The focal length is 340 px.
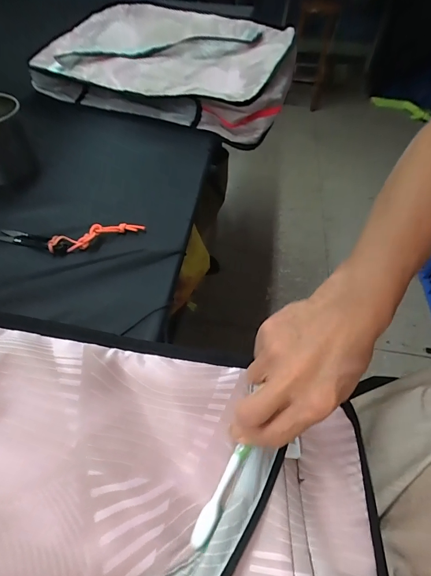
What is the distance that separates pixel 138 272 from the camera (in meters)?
0.411

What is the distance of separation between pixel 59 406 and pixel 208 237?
1043 mm

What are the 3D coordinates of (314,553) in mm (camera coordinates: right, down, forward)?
(75, 202, 261)

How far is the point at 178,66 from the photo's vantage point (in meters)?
0.732

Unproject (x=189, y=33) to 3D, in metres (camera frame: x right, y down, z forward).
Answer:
(-0.062, -0.615, 0.820)

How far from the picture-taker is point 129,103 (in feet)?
2.141

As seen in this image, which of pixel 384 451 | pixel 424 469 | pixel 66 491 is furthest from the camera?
pixel 384 451

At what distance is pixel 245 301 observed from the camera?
1316 mm

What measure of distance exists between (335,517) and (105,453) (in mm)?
194

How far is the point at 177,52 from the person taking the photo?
751 millimetres

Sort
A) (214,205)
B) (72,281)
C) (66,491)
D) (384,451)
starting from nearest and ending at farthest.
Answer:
(66,491), (384,451), (72,281), (214,205)

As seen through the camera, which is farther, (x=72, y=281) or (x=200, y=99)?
(x=200, y=99)

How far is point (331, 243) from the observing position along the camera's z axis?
1684mm

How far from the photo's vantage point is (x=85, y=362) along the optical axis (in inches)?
10.45

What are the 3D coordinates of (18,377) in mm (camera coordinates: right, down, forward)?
(-144, 66, 245)

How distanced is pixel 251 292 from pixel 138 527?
112.7cm

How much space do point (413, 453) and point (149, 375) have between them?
243 mm

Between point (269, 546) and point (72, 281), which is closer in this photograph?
point (269, 546)

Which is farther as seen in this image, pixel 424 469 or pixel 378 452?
pixel 378 452

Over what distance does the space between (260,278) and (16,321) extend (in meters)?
1.177

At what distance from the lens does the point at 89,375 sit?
26.3cm

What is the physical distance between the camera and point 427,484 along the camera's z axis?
0.931 feet

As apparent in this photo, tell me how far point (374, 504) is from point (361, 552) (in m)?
0.039
